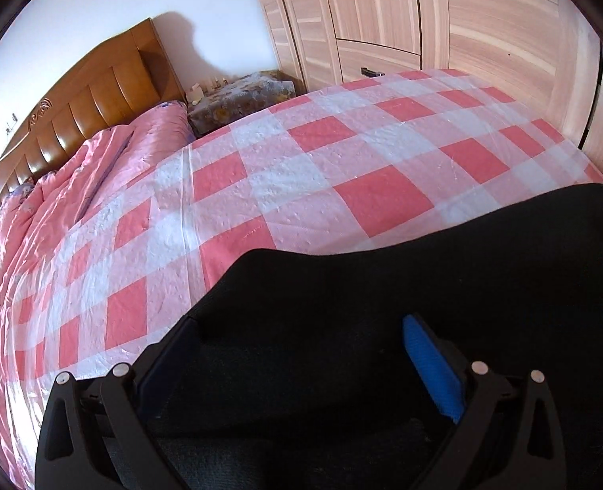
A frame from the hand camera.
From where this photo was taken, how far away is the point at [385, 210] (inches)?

approximately 6 inches

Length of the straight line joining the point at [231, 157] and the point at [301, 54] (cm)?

approximately 115 centimetres

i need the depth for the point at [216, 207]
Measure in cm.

approximately 20 centimetres

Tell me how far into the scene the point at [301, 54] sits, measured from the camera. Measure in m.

approximately 0.97 metres

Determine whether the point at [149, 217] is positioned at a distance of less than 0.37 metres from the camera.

yes

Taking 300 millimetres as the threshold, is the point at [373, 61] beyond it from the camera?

yes

